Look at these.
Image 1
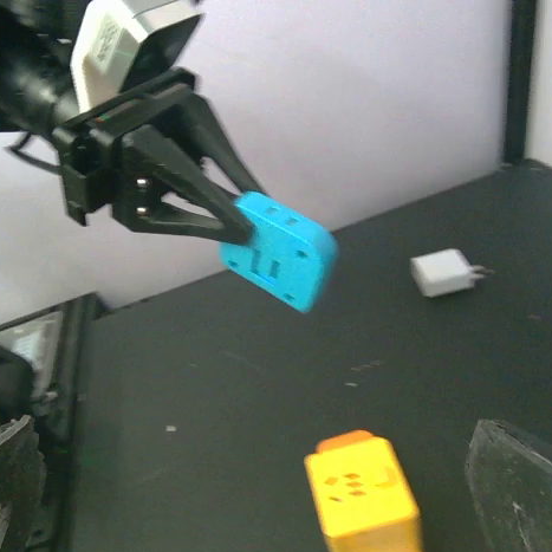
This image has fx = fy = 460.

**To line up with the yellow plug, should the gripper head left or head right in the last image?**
right

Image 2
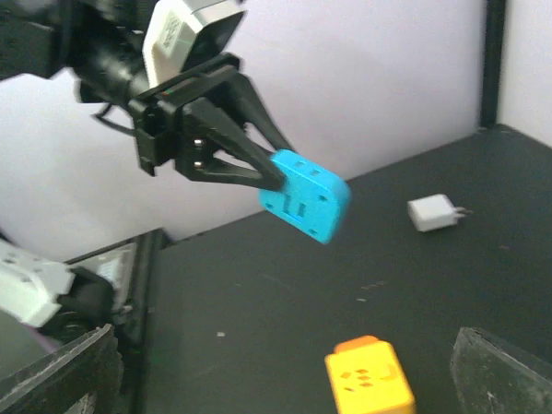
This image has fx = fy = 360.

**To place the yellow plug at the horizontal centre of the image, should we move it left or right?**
left

